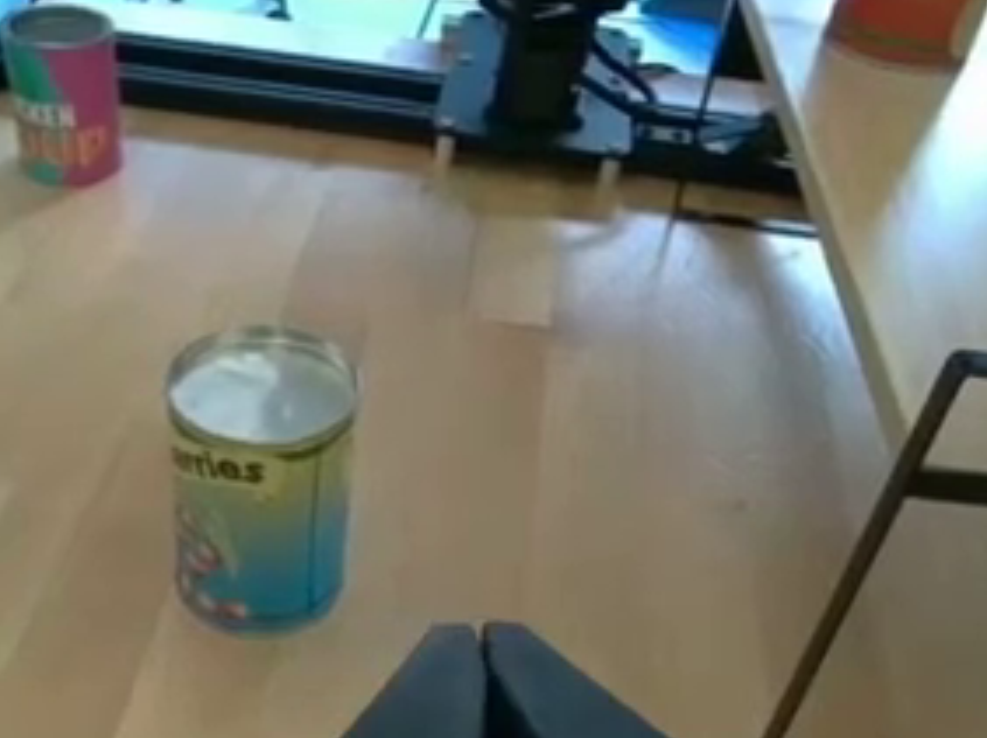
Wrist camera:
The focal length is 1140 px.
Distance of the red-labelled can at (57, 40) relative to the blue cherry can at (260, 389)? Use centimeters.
35.7 centimetres

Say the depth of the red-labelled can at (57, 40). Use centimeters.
64.2 centimetres

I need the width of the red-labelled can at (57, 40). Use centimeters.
5.8 centimetres

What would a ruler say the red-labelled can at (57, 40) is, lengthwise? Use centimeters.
10.4 centimetres

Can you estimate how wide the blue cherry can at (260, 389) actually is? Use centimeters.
6.0 centimetres

